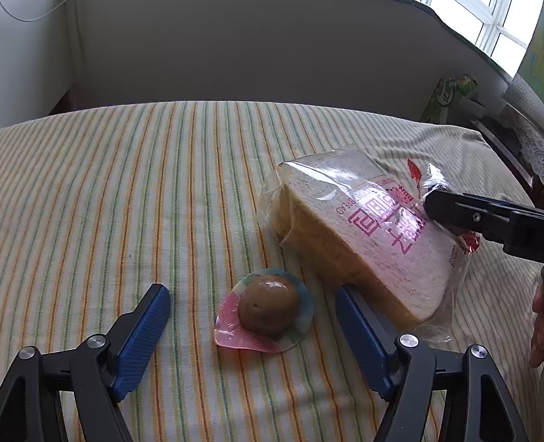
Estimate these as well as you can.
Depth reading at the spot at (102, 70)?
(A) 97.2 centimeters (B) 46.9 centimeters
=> B
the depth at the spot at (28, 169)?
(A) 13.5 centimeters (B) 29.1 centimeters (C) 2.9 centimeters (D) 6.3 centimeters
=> A
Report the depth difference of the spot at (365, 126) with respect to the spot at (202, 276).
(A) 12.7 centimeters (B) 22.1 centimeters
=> A
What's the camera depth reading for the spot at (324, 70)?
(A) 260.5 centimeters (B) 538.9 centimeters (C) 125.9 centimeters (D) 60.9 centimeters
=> D
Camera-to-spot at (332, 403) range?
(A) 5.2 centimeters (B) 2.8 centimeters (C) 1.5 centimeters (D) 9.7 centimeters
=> D
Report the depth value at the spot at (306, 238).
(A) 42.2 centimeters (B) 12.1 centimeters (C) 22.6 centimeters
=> B
